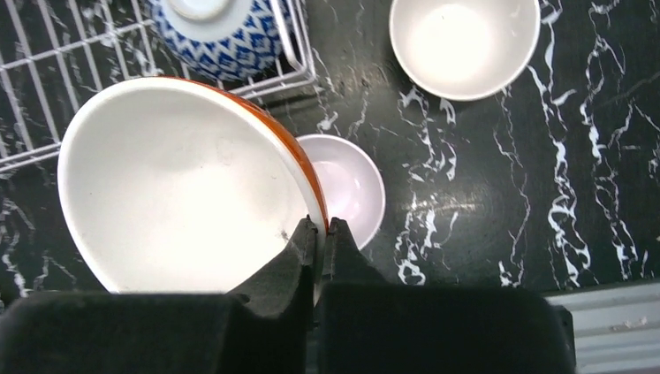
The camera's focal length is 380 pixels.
In this photo, of the point at (185, 8) and the point at (620, 275), the more distant one is the point at (620, 275).
From where the picture was taken, the point at (436, 320) is about 3 centimetres away.
The actual distance between the point at (185, 8) and the point at (135, 146) is close to 15 centimetres.
